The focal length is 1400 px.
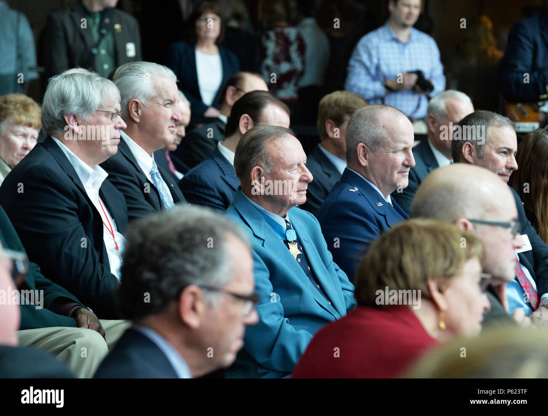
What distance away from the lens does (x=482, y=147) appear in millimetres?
8117

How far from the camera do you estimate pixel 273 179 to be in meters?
6.12

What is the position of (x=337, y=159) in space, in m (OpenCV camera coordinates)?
(0.43, -0.33, 9.62)

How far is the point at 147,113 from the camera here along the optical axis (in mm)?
7684

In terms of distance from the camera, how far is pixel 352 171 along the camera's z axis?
7277 mm

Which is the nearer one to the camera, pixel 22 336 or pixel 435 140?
pixel 22 336

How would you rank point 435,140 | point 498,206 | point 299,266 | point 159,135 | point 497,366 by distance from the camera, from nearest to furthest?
point 497,366
point 498,206
point 299,266
point 159,135
point 435,140

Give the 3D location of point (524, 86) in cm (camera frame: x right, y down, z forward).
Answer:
(206, -99, 1153)

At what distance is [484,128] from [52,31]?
13.5ft

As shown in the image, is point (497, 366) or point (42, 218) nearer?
point (497, 366)

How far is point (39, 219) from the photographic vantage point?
231 inches

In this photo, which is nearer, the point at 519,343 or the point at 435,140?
the point at 519,343

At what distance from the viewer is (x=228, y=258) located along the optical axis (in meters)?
3.16

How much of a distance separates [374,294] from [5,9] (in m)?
8.39

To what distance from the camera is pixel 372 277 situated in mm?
3648

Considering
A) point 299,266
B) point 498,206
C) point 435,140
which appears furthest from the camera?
point 435,140

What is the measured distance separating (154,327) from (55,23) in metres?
8.07

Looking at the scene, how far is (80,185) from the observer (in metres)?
6.16

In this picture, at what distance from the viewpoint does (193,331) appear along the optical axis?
10.2ft

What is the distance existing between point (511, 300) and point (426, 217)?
1.97 m

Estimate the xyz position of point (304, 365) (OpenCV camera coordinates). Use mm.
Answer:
(79, 411, 3668)

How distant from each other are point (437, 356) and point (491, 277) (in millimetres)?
2394

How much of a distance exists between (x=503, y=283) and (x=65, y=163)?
2.16m
